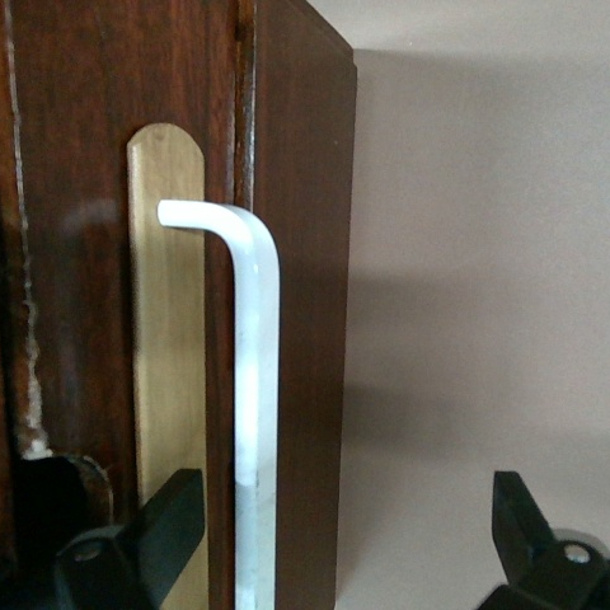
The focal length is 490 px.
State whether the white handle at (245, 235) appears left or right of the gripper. Left.
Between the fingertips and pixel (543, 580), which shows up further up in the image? The fingertips.
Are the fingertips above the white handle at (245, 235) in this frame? No.
